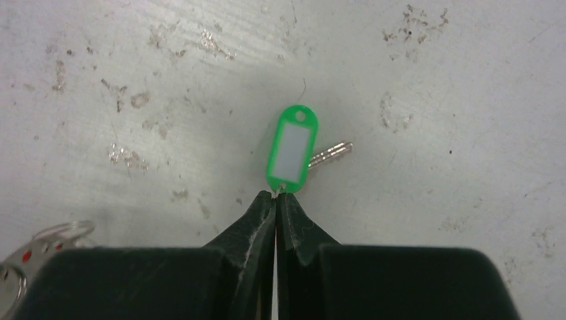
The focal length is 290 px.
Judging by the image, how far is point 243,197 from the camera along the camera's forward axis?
0.557ft

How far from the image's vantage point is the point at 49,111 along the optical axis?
145 mm

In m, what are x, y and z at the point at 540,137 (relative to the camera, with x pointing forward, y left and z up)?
(0.184, -0.167, 0.014)

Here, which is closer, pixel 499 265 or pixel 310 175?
pixel 310 175

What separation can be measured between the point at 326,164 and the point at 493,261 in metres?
0.15

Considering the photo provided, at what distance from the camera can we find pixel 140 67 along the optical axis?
0.477 feet

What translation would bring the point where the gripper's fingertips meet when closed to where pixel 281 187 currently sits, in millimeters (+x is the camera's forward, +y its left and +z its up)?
(16, -4, 3)

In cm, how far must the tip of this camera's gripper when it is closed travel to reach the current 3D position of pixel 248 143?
3.4

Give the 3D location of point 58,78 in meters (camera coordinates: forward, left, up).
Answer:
(0.142, 0.110, 0.040)

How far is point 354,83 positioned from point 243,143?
7.0 centimetres

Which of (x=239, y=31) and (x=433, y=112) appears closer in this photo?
(x=239, y=31)

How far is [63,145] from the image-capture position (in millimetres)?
150

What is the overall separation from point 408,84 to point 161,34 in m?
0.14

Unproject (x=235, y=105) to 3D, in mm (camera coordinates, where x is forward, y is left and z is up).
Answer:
(156, 24, 29)

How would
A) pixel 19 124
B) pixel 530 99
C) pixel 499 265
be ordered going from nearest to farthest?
pixel 19 124 < pixel 530 99 < pixel 499 265

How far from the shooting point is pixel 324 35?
0.15 meters

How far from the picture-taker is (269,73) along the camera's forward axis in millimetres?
154

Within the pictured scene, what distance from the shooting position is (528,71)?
6.75 inches

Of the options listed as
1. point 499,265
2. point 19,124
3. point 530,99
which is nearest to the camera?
point 19,124

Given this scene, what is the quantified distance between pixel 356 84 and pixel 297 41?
4.0cm

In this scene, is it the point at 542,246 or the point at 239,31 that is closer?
the point at 239,31

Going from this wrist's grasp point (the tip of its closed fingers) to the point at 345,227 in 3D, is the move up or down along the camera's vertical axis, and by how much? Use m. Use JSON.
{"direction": "down", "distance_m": 0.024}

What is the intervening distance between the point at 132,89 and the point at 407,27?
0.15 metres

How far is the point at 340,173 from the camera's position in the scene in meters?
0.17

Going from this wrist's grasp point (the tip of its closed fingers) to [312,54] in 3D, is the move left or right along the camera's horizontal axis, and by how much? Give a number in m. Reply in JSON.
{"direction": "right", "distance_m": 0.020}

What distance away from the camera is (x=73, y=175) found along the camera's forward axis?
15.5 centimetres

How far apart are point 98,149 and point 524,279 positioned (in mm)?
301
